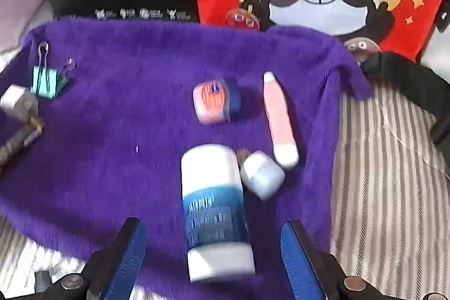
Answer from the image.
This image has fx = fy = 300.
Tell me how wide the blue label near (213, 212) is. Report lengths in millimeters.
32 mm.
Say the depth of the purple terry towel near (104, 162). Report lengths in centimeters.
22.0 cm.
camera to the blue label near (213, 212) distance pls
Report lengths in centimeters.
15.5 cm.
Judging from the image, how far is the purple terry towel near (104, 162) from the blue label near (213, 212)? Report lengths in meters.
0.110 m.
